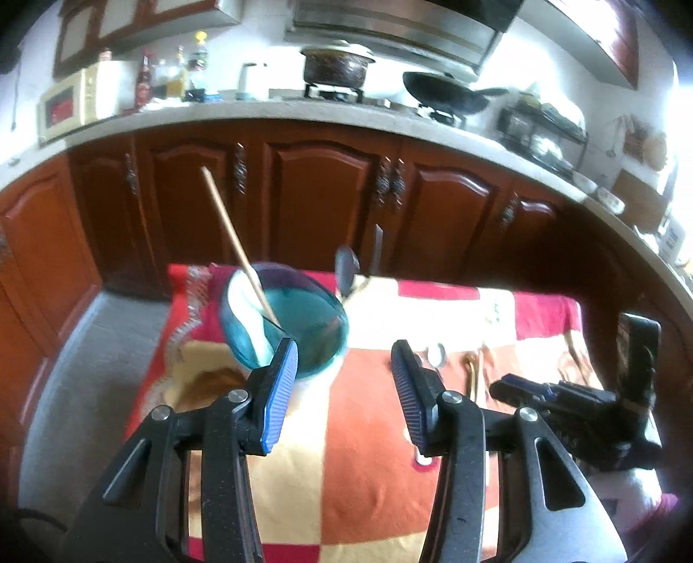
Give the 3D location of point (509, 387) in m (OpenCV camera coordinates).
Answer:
(0.147, 0.092, 0.189)

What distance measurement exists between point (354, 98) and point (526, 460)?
1.021 m

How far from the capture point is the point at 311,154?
0.648m

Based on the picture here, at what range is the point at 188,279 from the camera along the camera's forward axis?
0.382 metres

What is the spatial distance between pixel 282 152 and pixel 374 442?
26.73 inches

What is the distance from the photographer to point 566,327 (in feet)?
1.442

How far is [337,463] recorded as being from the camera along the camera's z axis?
24.9cm

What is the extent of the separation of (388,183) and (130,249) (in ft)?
3.174

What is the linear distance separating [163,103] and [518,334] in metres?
1.167

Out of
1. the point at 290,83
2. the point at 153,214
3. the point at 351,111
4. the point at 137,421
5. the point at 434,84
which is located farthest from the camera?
the point at 290,83

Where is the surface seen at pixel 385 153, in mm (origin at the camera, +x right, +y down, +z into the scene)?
(116, -350, 648)

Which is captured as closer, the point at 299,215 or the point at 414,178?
the point at 414,178

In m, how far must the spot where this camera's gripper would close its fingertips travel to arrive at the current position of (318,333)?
0.137

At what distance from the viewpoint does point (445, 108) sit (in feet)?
2.370

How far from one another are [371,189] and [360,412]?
1.962 feet

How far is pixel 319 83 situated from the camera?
0.686 m

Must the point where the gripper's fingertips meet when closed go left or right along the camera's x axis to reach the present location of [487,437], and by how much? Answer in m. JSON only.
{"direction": "right", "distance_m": 0.043}

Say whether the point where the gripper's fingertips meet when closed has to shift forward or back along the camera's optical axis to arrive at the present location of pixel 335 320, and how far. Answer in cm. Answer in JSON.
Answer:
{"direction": "forward", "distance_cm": 13.4}

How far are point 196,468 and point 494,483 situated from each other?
14.07 inches

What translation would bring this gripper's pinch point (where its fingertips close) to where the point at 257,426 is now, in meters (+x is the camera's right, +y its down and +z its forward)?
(-0.025, 0.008, -0.062)

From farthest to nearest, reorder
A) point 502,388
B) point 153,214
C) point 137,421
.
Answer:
1. point 153,214
2. point 137,421
3. point 502,388

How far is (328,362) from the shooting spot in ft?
0.740

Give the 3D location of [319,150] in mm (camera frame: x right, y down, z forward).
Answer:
(-60, -353, 641)

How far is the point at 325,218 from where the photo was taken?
77.5 centimetres

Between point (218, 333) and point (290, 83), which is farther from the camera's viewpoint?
point (290, 83)

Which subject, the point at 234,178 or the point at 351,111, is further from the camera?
the point at 234,178

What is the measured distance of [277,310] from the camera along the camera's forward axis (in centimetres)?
28.3
